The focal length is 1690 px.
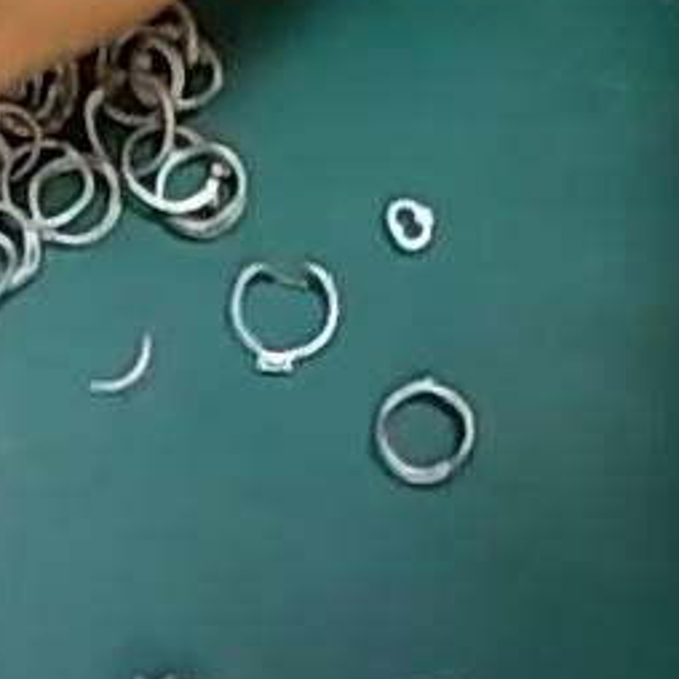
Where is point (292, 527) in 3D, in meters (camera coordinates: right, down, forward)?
(-0.009, 0.038, 0.339)

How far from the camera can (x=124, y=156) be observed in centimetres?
35.8

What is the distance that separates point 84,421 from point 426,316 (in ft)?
0.241

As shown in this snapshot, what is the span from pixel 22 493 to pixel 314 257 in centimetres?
7.7

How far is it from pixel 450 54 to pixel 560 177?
0.119 feet

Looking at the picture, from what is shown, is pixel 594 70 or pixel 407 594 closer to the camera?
pixel 407 594

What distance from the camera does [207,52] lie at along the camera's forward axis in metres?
0.364

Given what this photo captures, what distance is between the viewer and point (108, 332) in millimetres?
349

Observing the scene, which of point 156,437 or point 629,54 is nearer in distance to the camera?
point 156,437

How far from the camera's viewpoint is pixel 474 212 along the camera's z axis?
361mm

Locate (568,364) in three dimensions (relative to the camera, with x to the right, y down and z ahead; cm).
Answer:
(4.6, 0.5, 35.1)

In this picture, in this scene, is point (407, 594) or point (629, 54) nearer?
point (407, 594)

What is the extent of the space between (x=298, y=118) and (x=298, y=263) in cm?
3.3

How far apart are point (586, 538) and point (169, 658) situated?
0.282 ft

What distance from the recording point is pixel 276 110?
0.362 m

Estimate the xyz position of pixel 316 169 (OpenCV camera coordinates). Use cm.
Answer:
(-0.5, -3.6, 36.0)

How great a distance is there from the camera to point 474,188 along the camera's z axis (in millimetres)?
363

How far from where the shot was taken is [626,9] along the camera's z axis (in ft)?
1.252

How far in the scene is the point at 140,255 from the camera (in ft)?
1.159

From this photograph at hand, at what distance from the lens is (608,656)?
0.336 m

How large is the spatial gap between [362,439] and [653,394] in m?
0.059
